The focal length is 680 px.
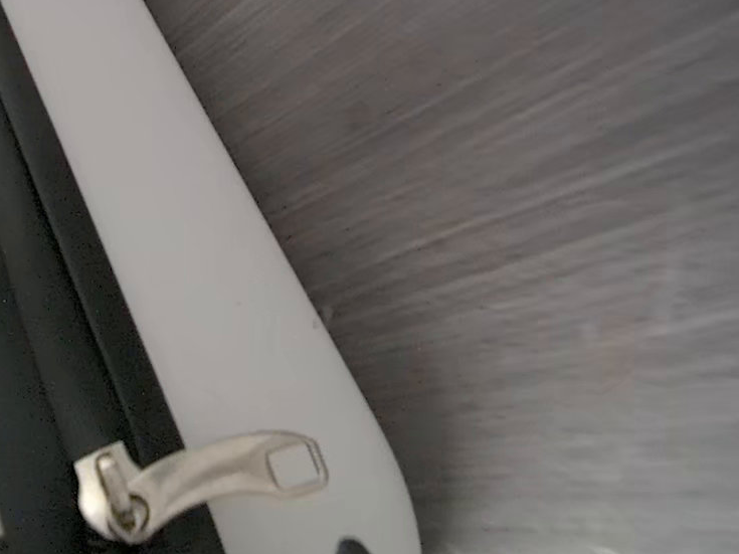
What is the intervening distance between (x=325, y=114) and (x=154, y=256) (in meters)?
0.085

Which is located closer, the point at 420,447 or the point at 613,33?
the point at 613,33

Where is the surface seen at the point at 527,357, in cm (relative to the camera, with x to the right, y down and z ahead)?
(3.5, 1.7, 18.4)

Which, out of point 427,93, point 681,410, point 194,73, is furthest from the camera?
point 194,73

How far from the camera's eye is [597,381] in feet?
0.577

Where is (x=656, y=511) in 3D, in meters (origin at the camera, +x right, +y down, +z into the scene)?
(0.056, 0.044, 0.172)

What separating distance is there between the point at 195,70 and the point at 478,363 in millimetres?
139

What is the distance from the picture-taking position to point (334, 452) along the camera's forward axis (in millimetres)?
162

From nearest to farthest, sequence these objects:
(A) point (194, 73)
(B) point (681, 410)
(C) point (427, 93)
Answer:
(B) point (681, 410) → (C) point (427, 93) → (A) point (194, 73)

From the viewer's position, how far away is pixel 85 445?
110 mm

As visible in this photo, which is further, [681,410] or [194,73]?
[194,73]

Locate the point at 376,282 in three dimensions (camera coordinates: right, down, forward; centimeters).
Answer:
(0.0, 0.1, 20.5)

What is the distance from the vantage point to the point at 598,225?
0.173 metres

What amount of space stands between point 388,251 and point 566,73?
63mm

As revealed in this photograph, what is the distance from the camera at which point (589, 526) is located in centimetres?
18.0

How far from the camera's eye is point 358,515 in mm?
160

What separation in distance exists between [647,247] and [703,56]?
3.9cm

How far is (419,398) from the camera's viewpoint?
7.90 inches

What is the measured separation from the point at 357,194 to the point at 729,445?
3.89 inches

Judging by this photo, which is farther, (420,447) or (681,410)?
(420,447)

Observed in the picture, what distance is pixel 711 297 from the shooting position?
0.163m

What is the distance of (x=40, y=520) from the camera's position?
101 millimetres

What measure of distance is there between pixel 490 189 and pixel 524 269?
20mm
